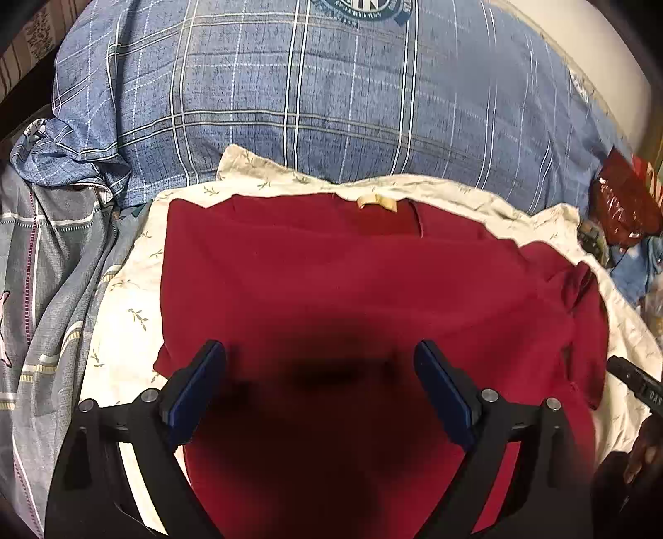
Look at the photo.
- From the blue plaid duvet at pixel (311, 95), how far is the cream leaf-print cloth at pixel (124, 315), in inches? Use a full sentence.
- Measured in 3D, the distance from the blue plaid duvet at pixel (311, 95) to the cream leaf-print cloth at pixel (124, 315) is 11.7 inches.
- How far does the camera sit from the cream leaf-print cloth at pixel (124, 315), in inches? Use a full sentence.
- From the lens, the cream leaf-print cloth at pixel (124, 315) is about 6.1 inches away.
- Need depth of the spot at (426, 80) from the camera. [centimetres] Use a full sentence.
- The spot at (426, 80) appears at a camera distance of 25.2 centimetres.
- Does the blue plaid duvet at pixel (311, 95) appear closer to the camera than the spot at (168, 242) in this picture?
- No
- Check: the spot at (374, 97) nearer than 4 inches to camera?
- No
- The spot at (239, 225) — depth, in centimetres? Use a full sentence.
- The camera is separated from the spot at (239, 225) by 18.5 centimetres.
